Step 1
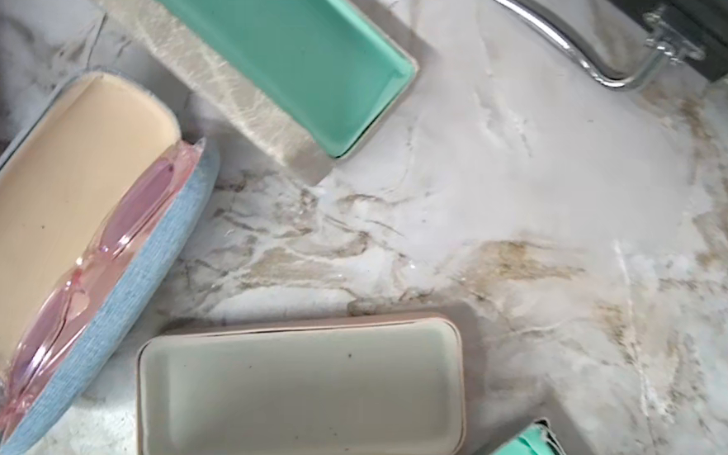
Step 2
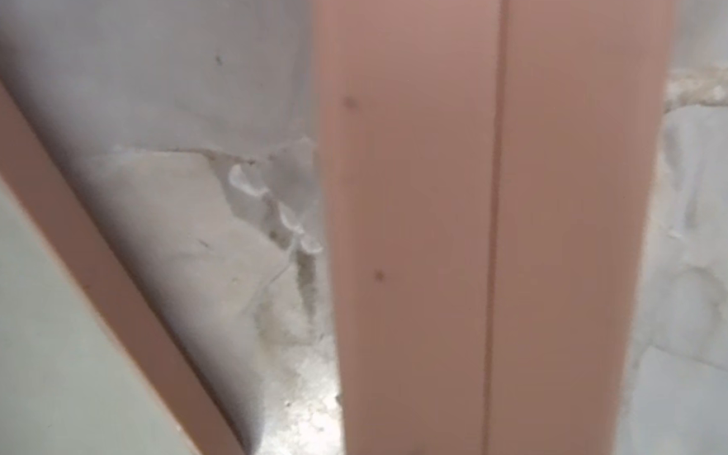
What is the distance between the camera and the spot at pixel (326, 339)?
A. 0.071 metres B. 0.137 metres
B
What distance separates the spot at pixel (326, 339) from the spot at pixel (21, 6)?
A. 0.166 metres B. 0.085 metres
B
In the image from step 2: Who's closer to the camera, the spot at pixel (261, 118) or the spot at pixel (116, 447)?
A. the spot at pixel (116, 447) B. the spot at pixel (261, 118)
B
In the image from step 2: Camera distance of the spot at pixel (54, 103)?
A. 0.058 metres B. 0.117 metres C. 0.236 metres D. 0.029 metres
B
